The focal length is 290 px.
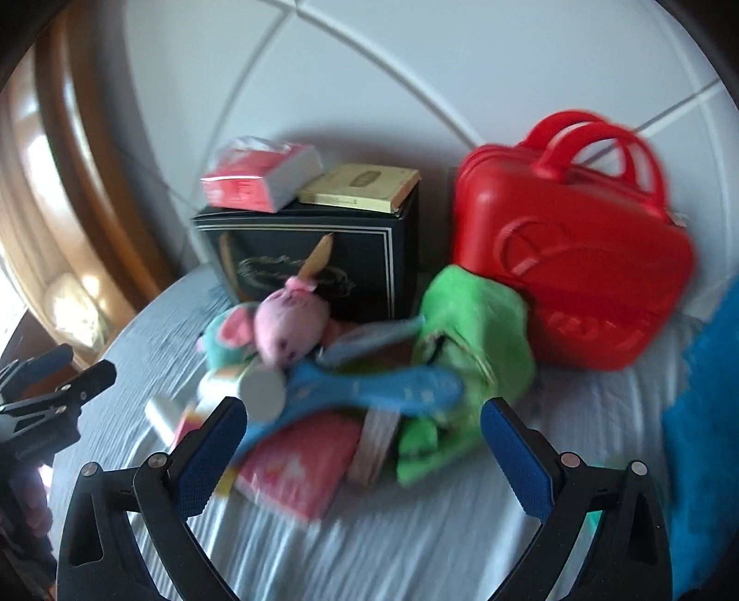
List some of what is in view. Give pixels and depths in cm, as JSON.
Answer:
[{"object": "green cloth bag", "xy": [467, 333], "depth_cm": 24.7}, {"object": "pink packet", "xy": [296, 472], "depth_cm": 22.4}, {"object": "red case", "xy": [573, 273], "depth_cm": 20.7}, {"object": "yellowish book", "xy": [360, 187], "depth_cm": 26.2}]

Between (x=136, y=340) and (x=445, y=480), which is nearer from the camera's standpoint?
(x=445, y=480)

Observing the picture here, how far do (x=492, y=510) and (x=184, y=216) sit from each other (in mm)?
717

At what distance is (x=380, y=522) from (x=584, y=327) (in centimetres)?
29.3

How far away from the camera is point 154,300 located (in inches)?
19.46

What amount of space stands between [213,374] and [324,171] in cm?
25.2

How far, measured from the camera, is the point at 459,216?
0.840 feet

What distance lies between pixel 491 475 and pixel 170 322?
1.822 ft

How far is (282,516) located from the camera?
0.763 ft

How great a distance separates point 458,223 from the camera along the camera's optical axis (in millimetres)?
262

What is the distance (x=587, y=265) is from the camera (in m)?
0.195

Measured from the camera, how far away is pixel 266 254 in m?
0.322

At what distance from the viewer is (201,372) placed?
14.28 inches

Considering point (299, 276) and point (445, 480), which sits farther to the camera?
point (299, 276)

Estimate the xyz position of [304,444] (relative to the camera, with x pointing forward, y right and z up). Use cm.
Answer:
(24.2, -5.6, -11.9)

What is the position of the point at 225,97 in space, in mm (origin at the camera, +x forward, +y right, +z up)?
(301, -213, 334)

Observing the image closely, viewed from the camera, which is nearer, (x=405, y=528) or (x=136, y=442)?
(x=405, y=528)

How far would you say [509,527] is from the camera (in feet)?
0.653
